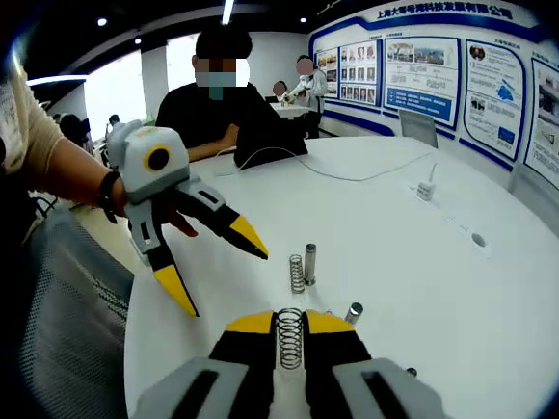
**I want to know how far the spot at (133, 307) is from the camera.**
~19.7 centimeters

**In this picture, how far from the camera is the spot at (443, 170)?**
~53.2 centimeters

**Find which of the spot at (349, 123) and the spot at (292, 196) lies farther from the camera.**
the spot at (349, 123)

**How far does the camera sit from the spot at (411, 283)?**
~21.1 centimeters

**Find the distance between the spot at (261, 213) and the camera.**
~36.6 centimeters

**In this picture, how far from the camera is the spot at (345, 54)?**
~264.1 centimeters

**Determine the distance from the spot at (133, 307) to the spot at (443, 170).**
~88.3 centimeters

